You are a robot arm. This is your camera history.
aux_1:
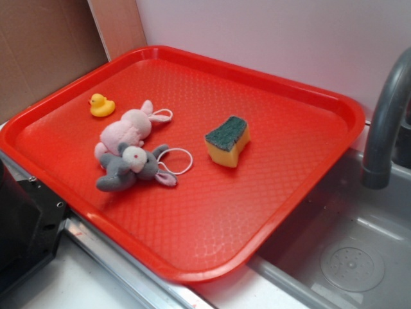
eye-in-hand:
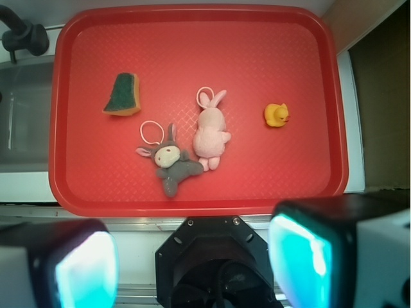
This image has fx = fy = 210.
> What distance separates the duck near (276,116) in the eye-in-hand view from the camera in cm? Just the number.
28.6
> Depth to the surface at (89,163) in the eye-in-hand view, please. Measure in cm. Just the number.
28.8
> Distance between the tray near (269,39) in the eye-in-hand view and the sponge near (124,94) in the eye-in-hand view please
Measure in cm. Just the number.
22.6
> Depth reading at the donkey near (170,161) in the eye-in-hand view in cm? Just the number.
27.1
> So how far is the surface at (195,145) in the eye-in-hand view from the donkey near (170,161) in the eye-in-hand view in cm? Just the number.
3.9
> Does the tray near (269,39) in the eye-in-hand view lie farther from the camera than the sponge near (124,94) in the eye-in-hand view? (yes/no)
yes
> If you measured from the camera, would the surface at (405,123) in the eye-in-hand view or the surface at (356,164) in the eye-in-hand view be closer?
surface at (405,123) in the eye-in-hand view
